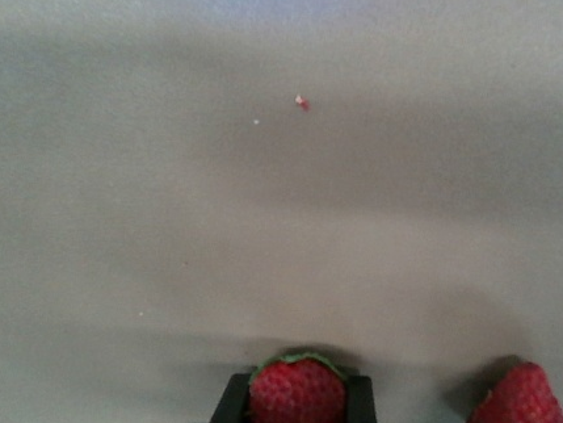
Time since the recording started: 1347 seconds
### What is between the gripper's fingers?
A red strawberry is between the gripper's two dark fingers.

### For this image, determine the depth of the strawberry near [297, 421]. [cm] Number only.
14

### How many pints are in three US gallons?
There are 24 US pints in three US gallons.

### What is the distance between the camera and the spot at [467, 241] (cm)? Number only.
13

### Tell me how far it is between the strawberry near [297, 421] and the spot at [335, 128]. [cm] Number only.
8

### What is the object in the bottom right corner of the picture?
It is a red strawberry, partly cut off by the edge of the picture.

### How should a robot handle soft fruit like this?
Grip it gently with light pressure so that it doesn't get bruised or crushed.

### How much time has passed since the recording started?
1347 seconds have passed since the recording started.

